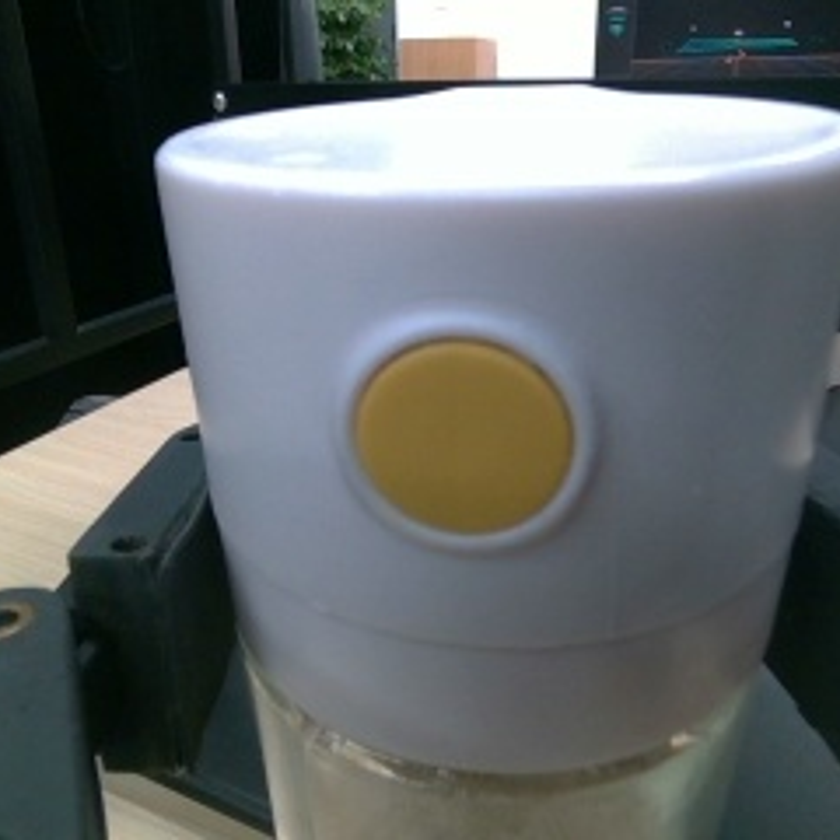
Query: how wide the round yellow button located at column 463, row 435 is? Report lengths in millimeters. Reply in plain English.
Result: The true width of the round yellow button located at column 463, row 435 is 15 millimeters.
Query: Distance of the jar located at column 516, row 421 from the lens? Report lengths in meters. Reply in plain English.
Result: The camera sees the jar located at column 516, row 421 at a depth of 0.053 meters.
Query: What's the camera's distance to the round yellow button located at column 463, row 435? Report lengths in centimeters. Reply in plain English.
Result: The camera is separated from the round yellow button located at column 463, row 435 by 5.3 centimeters.
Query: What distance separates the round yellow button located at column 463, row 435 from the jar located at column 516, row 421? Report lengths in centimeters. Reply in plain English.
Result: In the real scene, the round yellow button located at column 463, row 435 and the jar located at column 516, row 421 are separated by 0.4 centimeters, point to point.
